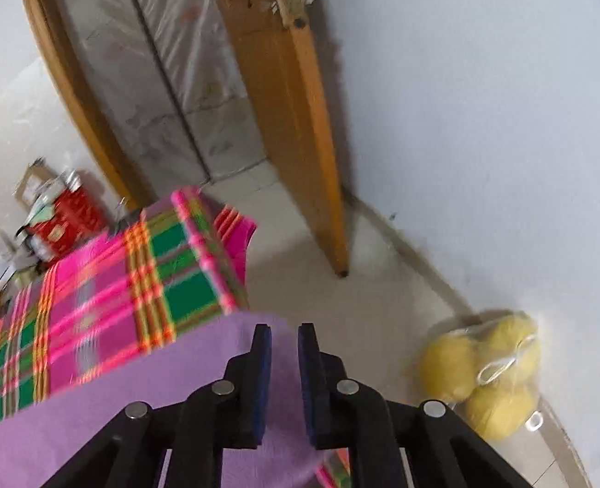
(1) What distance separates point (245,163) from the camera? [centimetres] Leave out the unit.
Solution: 173.9
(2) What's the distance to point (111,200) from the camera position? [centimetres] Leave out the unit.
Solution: 119.1
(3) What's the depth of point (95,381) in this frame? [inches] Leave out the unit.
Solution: 6.1
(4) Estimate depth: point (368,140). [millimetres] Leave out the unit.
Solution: 913
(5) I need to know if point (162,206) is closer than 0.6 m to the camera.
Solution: yes
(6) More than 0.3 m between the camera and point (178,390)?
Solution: no
